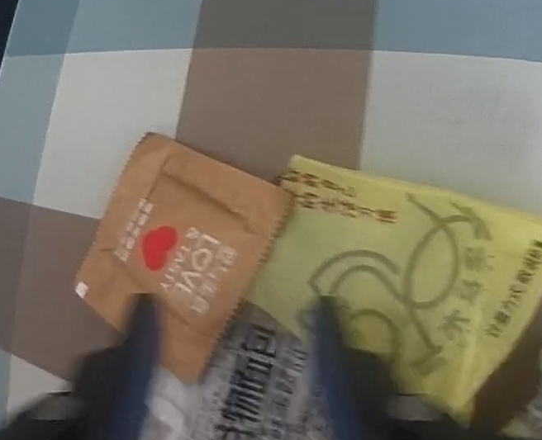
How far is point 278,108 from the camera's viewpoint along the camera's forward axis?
0.502 feet

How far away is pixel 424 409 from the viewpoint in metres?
0.086

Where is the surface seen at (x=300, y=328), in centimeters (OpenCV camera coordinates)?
(0.8, 2.9, 13.6)

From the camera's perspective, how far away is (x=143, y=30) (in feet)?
0.575

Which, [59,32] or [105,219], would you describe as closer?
[105,219]

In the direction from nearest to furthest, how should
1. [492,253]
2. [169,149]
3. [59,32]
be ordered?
[492,253] < [169,149] < [59,32]

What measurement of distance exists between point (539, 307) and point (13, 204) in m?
0.193

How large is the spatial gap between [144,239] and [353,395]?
0.092m

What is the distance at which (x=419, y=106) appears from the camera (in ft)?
0.449

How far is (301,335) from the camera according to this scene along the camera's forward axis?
135 millimetres

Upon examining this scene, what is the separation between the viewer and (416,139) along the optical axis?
0.137 meters

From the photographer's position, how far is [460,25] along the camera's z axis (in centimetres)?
13.3

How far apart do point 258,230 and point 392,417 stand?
7.1 centimetres

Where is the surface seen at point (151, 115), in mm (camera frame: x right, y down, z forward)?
(-41, -36, 170)

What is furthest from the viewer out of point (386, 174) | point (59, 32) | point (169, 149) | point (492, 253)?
point (59, 32)

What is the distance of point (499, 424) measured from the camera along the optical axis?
4.77 inches

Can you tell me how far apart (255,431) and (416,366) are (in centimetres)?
4.5

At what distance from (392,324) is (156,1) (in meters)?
0.139

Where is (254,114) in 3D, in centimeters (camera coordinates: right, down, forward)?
(-0.5, -3.3, 15.6)

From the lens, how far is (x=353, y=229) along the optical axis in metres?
0.134

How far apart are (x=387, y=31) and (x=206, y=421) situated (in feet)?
0.403

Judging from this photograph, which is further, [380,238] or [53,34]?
[53,34]

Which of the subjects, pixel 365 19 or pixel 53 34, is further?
pixel 53 34
